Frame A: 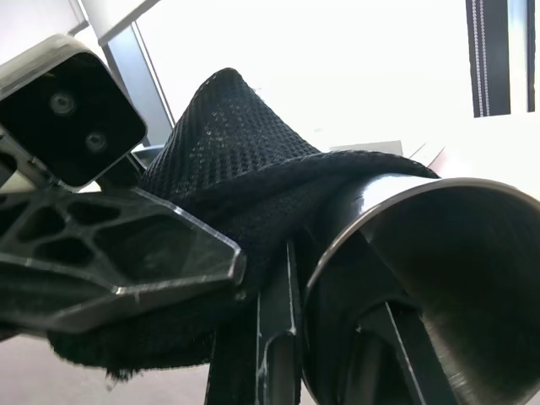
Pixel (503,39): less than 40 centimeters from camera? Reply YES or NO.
NO
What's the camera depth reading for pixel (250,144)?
9.2 centimeters
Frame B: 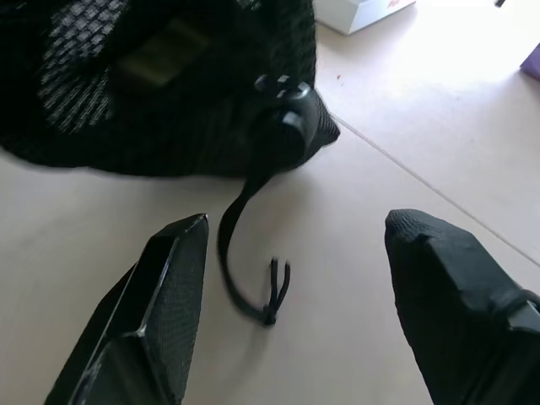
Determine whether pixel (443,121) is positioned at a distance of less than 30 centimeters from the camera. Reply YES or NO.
YES
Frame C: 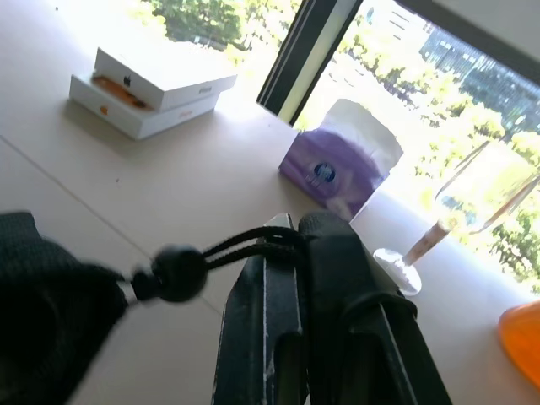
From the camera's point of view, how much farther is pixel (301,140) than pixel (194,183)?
6.9 centimeters
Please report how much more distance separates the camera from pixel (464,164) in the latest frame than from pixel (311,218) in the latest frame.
25.4 centimeters
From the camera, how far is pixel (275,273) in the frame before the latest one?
13.4 centimeters
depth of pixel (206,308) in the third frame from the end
6.1 centimeters
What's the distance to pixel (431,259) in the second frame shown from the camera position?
6.7 centimeters
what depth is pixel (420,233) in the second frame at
7.4 centimeters
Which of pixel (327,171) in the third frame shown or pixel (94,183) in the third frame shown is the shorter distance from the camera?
pixel (94,183) in the third frame shown
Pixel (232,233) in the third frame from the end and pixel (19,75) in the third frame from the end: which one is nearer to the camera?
pixel (232,233) in the third frame from the end
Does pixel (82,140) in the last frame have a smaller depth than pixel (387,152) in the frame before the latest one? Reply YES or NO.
NO
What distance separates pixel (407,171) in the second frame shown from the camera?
19.8 centimeters
